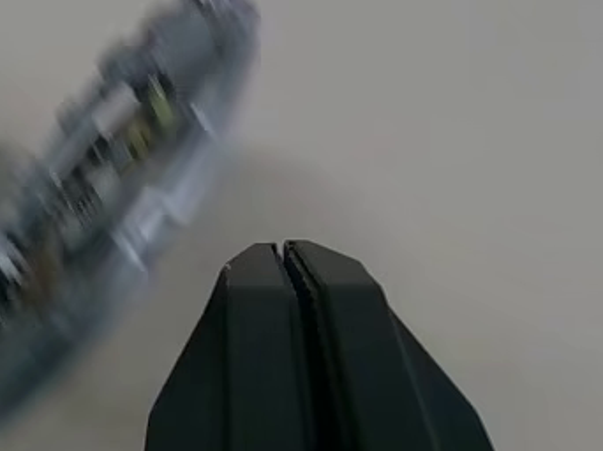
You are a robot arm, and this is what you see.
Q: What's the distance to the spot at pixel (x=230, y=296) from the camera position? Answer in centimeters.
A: I'd estimate 7.5 centimeters.
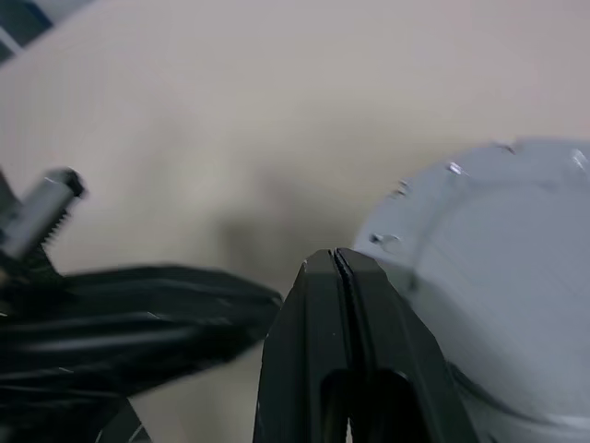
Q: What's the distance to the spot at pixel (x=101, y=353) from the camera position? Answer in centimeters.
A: I'd estimate 9.5 centimeters.
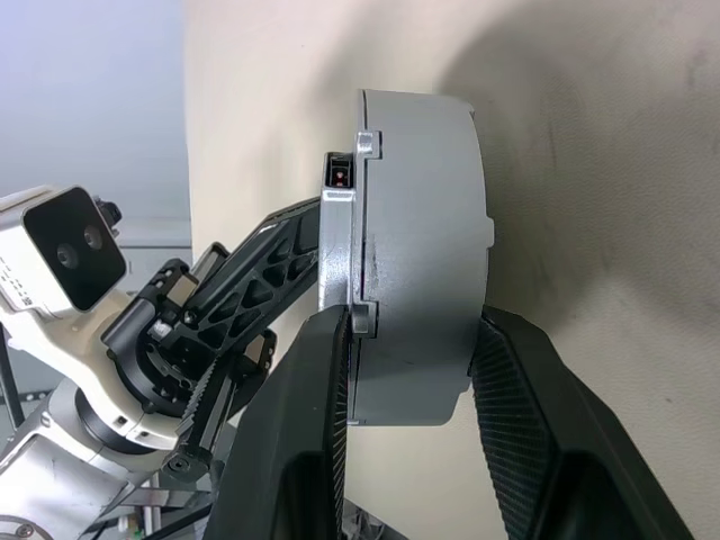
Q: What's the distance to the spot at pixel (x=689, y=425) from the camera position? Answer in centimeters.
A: I'd estimate 9.4 centimeters.
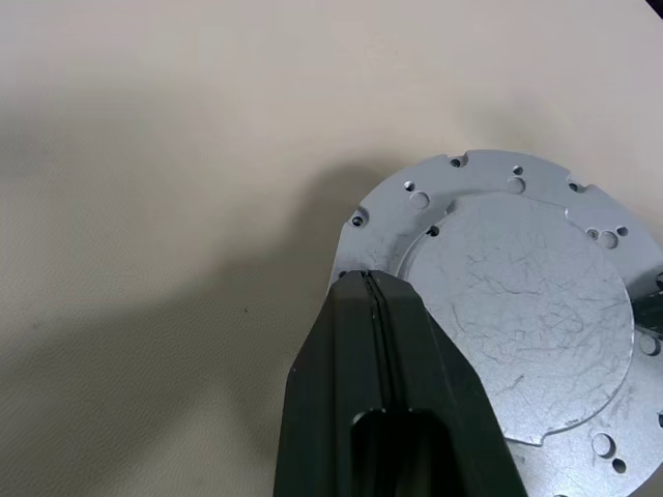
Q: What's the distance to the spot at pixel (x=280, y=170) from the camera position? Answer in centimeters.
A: I'd estimate 15.1 centimeters.
